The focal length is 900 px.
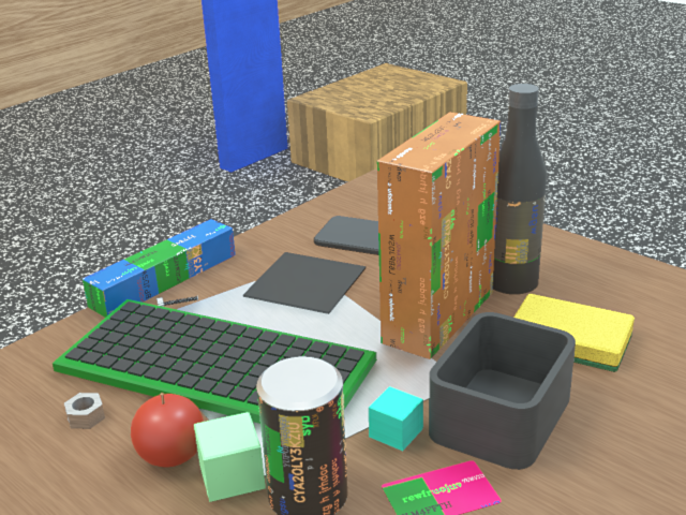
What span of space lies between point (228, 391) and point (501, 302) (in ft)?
1.090

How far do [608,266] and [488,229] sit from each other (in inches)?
7.67

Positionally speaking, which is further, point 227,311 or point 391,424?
point 227,311

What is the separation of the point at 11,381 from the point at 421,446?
0.421 meters

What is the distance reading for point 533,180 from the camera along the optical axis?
37.59 inches

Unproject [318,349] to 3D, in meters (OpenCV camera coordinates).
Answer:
(-0.024, 0.092, 0.907)

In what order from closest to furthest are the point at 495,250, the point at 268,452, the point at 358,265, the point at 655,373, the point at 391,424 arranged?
the point at 268,452, the point at 391,424, the point at 655,373, the point at 495,250, the point at 358,265

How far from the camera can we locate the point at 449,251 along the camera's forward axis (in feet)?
2.917

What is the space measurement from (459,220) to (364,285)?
0.638 ft

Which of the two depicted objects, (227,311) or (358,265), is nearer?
(227,311)

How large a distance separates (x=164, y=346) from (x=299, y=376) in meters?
0.271

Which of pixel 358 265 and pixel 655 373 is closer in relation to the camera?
pixel 655 373

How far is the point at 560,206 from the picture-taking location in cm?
289.3

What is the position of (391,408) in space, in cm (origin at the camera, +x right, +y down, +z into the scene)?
(4.3, 13.2, 79.1)

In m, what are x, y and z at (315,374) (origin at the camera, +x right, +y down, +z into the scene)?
(-0.021, 0.090, 0.696)

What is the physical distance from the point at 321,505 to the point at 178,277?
1.406ft

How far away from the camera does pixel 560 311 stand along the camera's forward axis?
94.0cm

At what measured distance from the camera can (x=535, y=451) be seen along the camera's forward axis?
77.2 centimetres

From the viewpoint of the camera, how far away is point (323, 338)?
3.130 feet

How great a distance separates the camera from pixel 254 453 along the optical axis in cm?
73.8

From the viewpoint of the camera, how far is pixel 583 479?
75.9cm

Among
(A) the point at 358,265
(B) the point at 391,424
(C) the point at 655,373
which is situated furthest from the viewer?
(A) the point at 358,265

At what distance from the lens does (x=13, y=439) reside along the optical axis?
832mm
